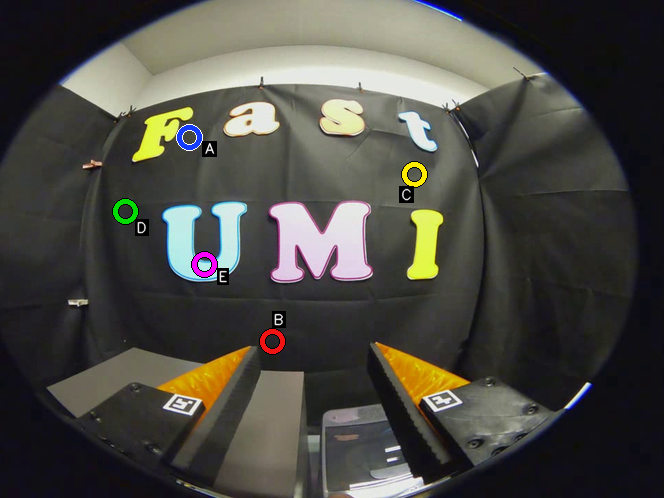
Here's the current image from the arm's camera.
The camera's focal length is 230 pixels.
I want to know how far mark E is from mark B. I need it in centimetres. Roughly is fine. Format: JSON {"value_cm": 42}
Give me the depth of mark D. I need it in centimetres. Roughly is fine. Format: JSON {"value_cm": 66}
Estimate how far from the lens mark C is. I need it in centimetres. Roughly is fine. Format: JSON {"value_cm": 93}
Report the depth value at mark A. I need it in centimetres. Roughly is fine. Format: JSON {"value_cm": 73}
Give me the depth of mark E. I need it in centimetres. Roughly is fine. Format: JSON {"value_cm": 74}
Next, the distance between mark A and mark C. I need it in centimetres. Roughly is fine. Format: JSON {"value_cm": 102}
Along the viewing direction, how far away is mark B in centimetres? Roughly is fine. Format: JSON {"value_cm": 76}
